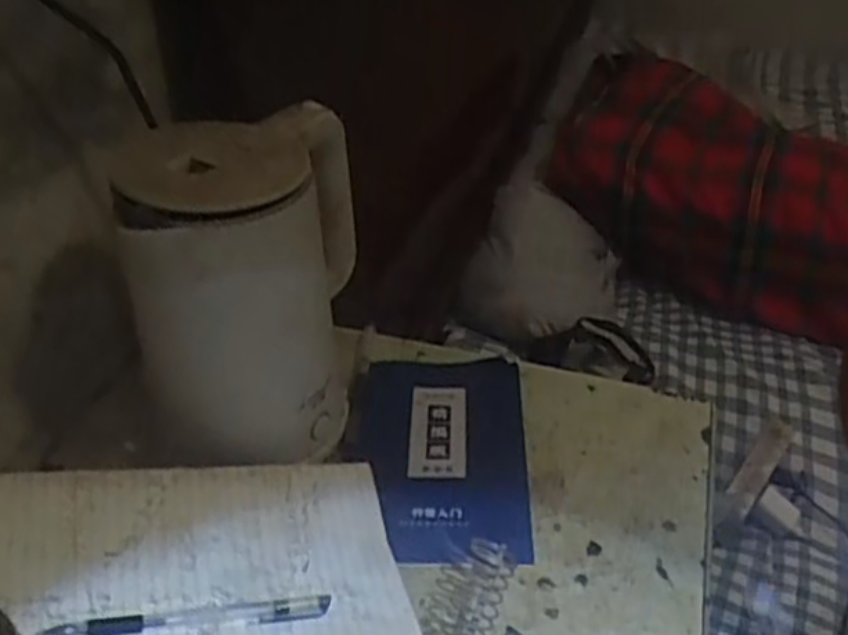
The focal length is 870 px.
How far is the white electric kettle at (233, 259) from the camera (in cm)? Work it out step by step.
Opposite edges: (228, 121), (228, 462)
Physical size ≈ 24.6 cm
Size in pixels = 462 - 121 = 341 px
Depth = focal length × physical size / size in pixels = 870 × 24.6 / 341 = 62.8 cm
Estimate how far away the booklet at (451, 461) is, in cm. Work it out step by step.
Opposite edges: (440, 363), (440, 564)
Physical size ≈ 15.8 cm
Size in pixels = 564 - 363 = 201 px
Depth = focal length × physical size / size in pixels = 870 × 15.8 / 201 = 68.4 cm
